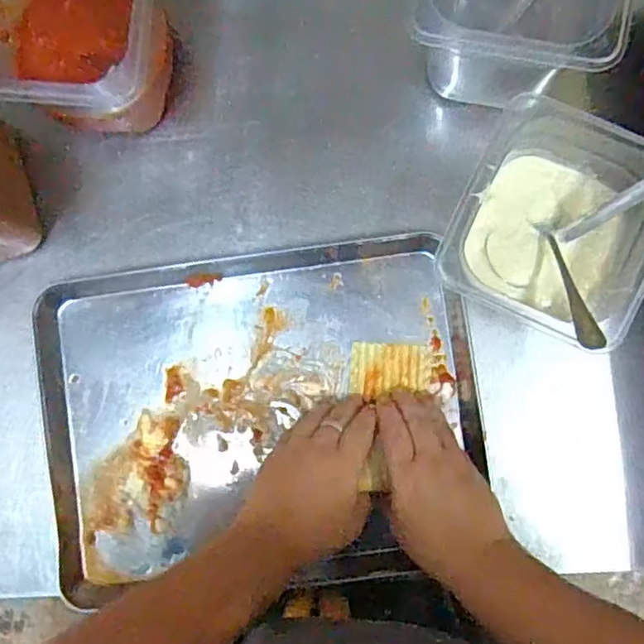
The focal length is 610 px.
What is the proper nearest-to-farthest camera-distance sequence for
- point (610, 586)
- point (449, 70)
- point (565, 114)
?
point (565, 114)
point (449, 70)
point (610, 586)

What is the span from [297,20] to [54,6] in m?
0.222

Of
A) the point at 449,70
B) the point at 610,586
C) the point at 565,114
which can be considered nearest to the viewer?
the point at 565,114

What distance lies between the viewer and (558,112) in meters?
0.515

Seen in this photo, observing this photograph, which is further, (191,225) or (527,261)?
(191,225)

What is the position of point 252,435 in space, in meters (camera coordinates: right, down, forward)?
(-0.066, 0.108, 0.576)

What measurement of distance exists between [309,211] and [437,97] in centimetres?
16.2

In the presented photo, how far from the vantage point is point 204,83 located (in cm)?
59.7

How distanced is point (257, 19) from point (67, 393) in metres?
0.405

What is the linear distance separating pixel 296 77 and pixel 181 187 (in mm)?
157

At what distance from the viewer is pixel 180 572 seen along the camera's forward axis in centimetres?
43.8

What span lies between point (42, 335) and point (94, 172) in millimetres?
166

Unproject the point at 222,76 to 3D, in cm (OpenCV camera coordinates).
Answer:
(-9.8, -24.1, 59.6)

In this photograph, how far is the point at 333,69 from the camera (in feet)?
1.948

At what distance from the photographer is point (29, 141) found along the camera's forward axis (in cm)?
57.7

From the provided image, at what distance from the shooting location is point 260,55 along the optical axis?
0.595 metres

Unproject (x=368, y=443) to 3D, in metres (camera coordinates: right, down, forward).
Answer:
(0.039, 0.102, 0.509)

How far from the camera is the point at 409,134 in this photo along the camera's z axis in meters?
0.587

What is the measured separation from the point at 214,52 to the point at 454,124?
244mm

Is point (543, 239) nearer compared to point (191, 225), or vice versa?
point (543, 239)

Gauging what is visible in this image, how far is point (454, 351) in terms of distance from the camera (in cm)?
57.5

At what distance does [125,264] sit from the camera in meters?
0.592

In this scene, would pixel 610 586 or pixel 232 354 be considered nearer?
pixel 232 354
